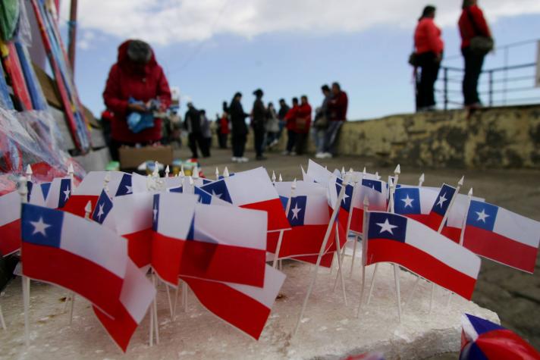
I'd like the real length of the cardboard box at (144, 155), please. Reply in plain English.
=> Roughly 0.41 meters.
